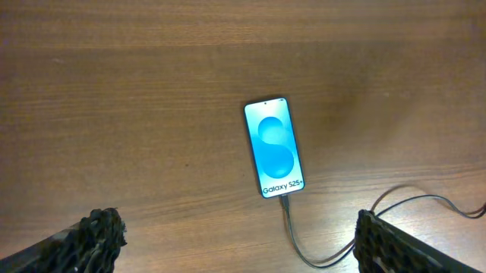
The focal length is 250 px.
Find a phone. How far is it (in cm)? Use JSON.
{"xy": [267, 114], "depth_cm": 40.6}
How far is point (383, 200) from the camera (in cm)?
44.6
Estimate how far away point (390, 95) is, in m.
0.45
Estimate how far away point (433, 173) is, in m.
0.46
